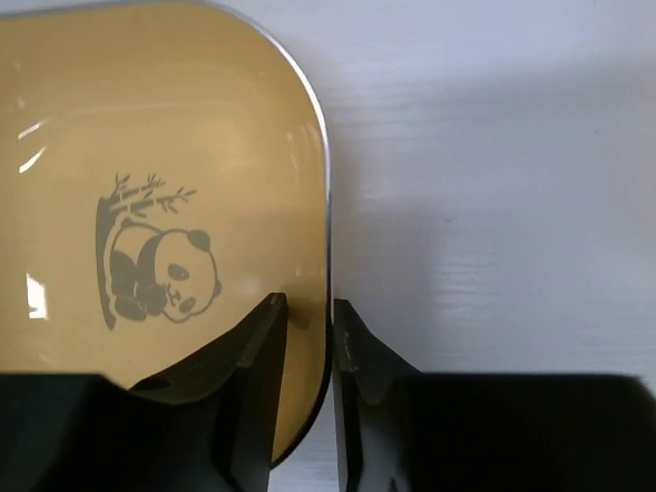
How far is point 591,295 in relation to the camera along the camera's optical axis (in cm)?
13.7

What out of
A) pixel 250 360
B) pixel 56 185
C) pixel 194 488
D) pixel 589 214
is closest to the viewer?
pixel 194 488

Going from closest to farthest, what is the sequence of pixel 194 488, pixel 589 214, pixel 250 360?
1. pixel 194 488
2. pixel 250 360
3. pixel 589 214

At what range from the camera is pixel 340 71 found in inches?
5.73

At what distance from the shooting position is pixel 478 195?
0.462ft

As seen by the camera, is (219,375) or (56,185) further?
(56,185)

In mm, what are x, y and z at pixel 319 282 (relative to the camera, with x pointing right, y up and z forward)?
(-3, -12, 146)

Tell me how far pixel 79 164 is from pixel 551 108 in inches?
6.27

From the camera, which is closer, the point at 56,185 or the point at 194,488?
the point at 194,488

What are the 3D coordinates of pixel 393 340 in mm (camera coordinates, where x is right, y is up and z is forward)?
(22, -32, 147)

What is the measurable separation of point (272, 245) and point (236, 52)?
6.4 cm

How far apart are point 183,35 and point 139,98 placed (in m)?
0.03

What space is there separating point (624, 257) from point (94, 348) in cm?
18.1

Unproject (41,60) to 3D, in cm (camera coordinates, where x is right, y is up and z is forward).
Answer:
(-10.0, 6.5, 15.2)

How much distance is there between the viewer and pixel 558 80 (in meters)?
0.14

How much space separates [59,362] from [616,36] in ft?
0.70

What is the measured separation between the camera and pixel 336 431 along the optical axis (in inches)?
5.56

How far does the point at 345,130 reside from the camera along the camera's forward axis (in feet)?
0.48

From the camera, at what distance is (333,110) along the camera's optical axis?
0.15 m

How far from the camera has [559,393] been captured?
0.03m

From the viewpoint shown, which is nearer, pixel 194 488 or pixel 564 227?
pixel 194 488

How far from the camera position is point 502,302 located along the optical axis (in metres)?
0.14

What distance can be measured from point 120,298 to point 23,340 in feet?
0.14
